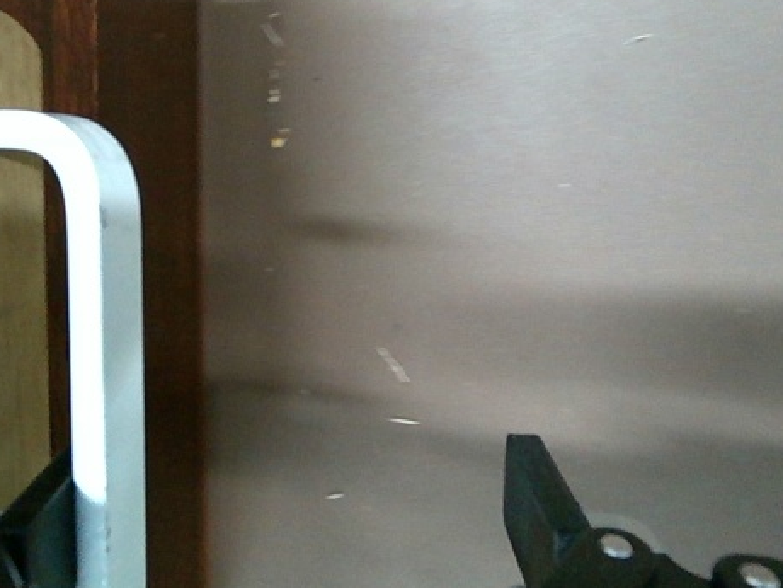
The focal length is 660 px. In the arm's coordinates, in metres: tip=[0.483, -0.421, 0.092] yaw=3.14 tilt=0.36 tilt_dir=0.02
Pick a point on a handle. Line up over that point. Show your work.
Handle: pixel (102, 348)
Spot straight below the gripper: (418, 334)
Offset right in the image ≈ -0.019 m
Offset up in the image ≈ 0.039 m (as if seen from straight overhead; perspective puts the point's pixel below the landing spot)
Image right, in the arm's axes = (cos(yaw), sin(yaw)) = (cos(3.14), sin(3.14)) = (-1.000, 0.002)
Image up, in the arm's axes = (-sin(yaw), cos(yaw)) = (-0.002, -1.000)
Move = offset right × image right + offset up × image up = -0.019 × (-1.000, 0.002) + 0.039 × (-0.002, -1.000) = (0.019, -0.039) m
Goal = tip + move = (0.483, -0.421) + (0.019, -0.039) = (0.502, -0.460) m
Distance to move = √(0.019² + (-0.039)²) = 0.043 m
Lined up before moving (within 0.02 m)? 0.043 ≥ 0.02, so no
